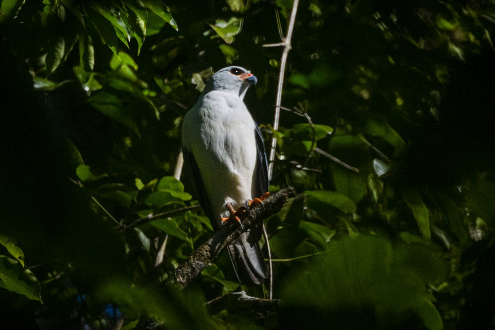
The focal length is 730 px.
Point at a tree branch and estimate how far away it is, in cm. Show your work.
Pixel: (224, 239)
Edges: (166, 284), (289, 189)
Size in pixels = √((289 − 166)² + (284 − 189)²) = 155 px
Actual size ≈ 25.0 cm
Distance = focal length × actual size ÷ size in pixels = 730 × 25.0 ÷ 155 = 117.7 cm
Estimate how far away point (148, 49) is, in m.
1.43
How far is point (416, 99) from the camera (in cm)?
95.3
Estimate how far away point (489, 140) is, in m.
0.70
